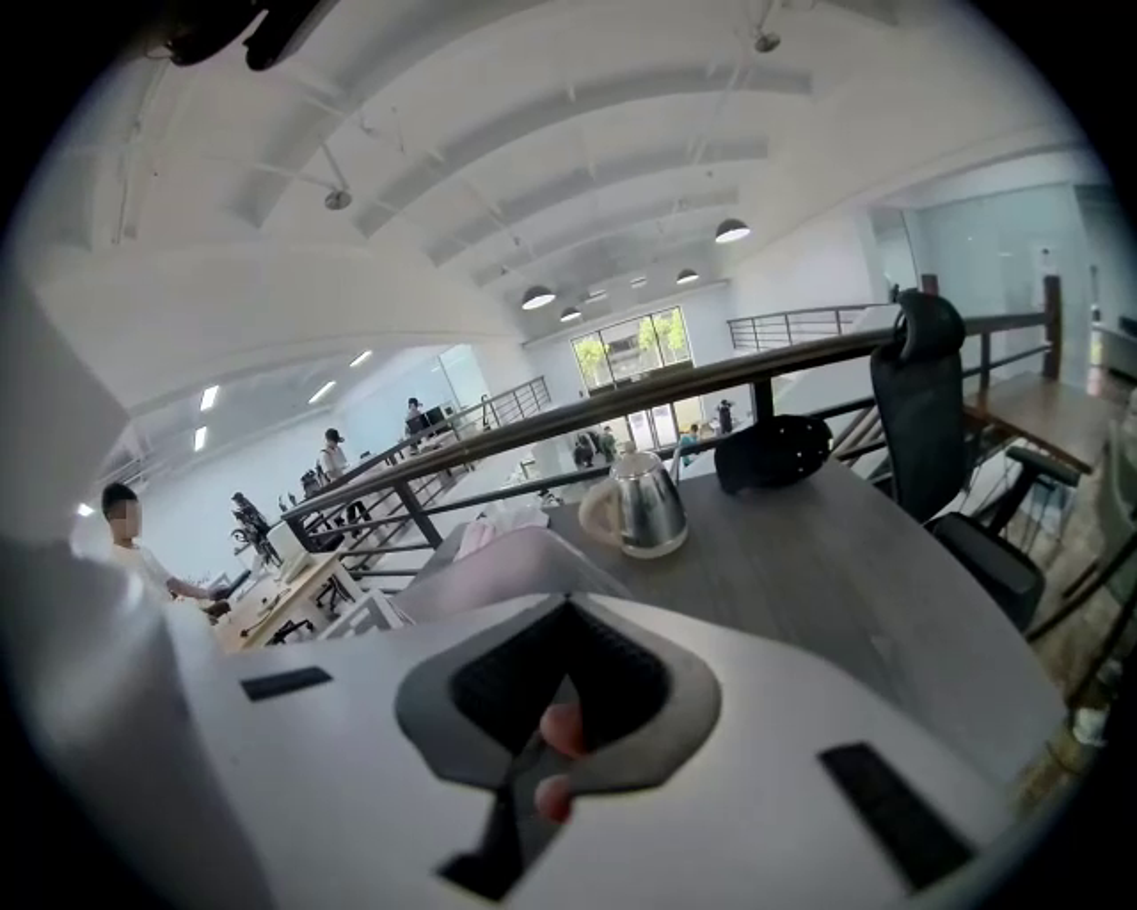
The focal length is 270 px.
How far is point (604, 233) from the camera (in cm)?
411.5
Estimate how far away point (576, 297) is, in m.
5.965
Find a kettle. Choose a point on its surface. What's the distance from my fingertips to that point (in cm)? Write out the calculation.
Where the fingertips would meet: pixel (555, 583), depth ≈ 10.7 cm
Kettle: pixel (651, 507), depth ≈ 48.8 cm
Forward = object depth − fingertip depth = 48.8 − 10.7 = 38.1 cm
Right of the fingertips ≈ 15.6 cm
Down from the fingertips ≈ 4.1 cm
Total distance = √(forward² + right² + down²) = √(38.1² + 15.6² + 4.1²) = 41.4 cm
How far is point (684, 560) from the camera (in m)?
0.469
